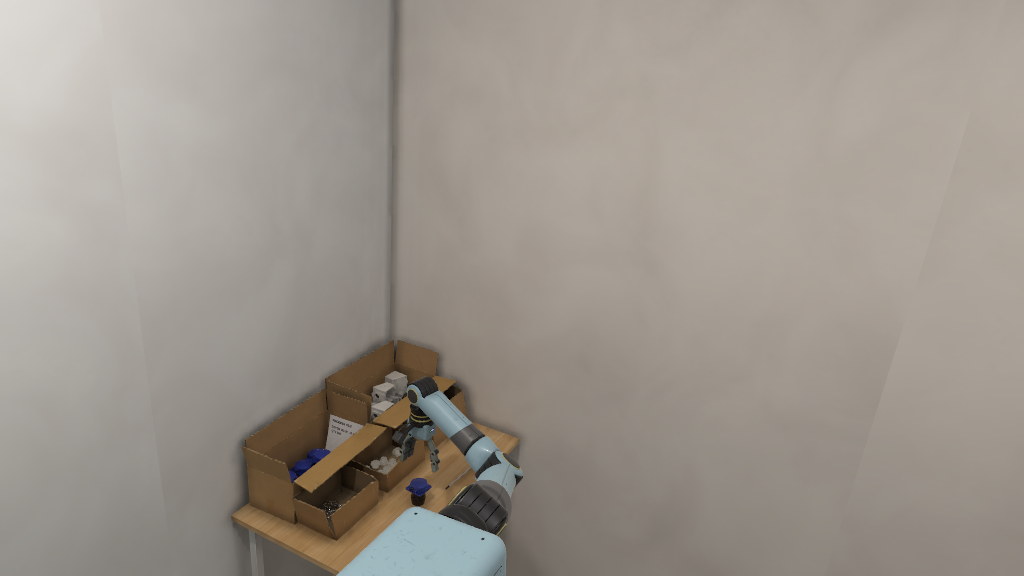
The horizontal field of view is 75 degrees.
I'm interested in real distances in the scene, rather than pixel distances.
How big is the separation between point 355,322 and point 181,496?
2.514 feet

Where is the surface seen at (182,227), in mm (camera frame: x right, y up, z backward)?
(-744, 137, -1501)

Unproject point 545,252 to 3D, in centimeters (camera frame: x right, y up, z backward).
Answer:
(10.5, 11.1, -207.4)

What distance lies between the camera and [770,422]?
1.891 meters

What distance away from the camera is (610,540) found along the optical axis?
2271 millimetres

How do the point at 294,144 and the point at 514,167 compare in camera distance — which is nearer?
the point at 294,144

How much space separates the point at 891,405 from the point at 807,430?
223mm

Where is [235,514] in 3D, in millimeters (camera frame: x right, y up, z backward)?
(-772, -633, -1857)

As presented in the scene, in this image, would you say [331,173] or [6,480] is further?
[331,173]

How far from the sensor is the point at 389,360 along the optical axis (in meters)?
2.438

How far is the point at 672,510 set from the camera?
6.965 ft

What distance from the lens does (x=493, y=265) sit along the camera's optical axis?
217.7cm

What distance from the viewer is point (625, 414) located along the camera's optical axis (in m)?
2.104

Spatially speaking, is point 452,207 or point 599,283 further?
point 452,207

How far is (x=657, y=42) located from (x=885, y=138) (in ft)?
1.981

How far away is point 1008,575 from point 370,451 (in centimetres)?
178.4

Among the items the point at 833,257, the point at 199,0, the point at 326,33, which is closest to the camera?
the point at 199,0

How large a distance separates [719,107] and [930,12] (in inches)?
18.97

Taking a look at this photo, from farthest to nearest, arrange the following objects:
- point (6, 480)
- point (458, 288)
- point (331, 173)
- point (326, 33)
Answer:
1. point (458, 288)
2. point (331, 173)
3. point (326, 33)
4. point (6, 480)

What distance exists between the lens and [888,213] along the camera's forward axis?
1607mm

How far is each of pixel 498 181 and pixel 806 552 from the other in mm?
1439

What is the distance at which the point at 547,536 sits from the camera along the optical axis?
2397 mm

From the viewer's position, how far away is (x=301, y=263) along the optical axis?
1916 millimetres
